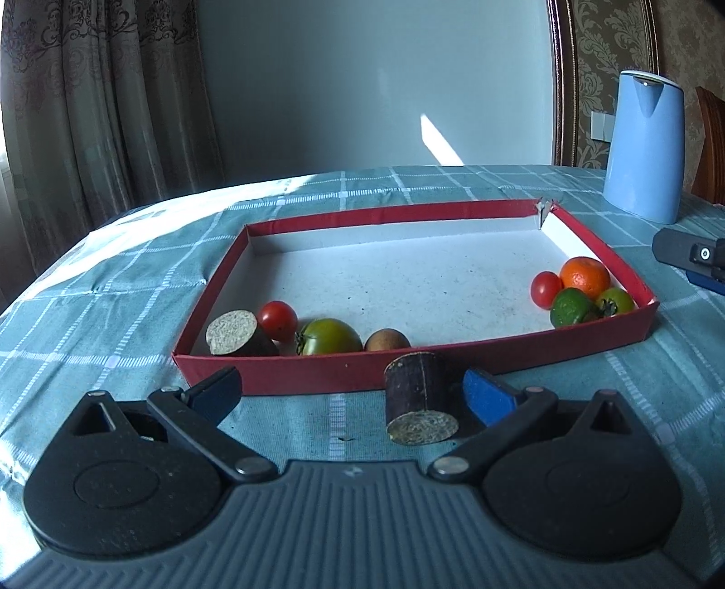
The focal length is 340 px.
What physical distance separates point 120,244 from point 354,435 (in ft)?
1.50

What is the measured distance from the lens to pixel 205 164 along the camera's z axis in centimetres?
114.5

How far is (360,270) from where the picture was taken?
0.28 meters

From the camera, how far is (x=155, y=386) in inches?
7.19

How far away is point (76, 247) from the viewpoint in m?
0.46

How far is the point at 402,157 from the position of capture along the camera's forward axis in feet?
3.44

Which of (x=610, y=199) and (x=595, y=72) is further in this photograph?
(x=595, y=72)

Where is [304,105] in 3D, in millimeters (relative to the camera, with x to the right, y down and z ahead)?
(-164, -620, 1022)

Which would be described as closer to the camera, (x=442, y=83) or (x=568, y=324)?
(x=568, y=324)

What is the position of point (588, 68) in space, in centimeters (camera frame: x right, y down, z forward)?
(68.5, -63.7, 63.8)

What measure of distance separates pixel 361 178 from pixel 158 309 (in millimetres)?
399

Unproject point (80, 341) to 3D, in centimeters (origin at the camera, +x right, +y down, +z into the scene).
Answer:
(-24.6, 4.9, 22.9)

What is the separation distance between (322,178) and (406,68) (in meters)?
0.62

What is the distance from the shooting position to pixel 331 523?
4.6 centimetres

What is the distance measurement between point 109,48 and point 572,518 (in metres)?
1.17

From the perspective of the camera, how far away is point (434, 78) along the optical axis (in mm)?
881

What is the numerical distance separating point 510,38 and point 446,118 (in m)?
0.36

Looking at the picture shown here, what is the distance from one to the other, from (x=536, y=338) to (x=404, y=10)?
108.6cm

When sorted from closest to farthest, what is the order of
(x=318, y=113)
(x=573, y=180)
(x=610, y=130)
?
(x=573, y=180)
(x=610, y=130)
(x=318, y=113)

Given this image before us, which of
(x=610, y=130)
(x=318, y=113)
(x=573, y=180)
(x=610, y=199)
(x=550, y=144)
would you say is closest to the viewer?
(x=610, y=199)

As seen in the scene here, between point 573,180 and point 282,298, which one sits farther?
point 573,180

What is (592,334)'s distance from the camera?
15.9 centimetres

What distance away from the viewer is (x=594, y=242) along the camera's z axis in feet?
0.79
